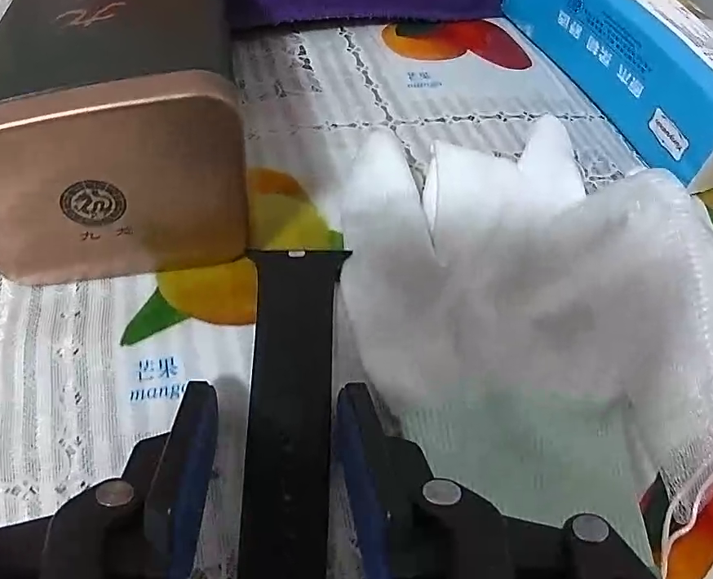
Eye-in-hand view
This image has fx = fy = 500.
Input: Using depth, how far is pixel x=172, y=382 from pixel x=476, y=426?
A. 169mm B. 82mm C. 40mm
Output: B. 82mm
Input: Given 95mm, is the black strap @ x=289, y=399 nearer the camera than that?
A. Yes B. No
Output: B. No
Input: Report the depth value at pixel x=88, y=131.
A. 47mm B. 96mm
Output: B. 96mm
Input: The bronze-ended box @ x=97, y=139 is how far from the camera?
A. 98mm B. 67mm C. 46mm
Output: A. 98mm
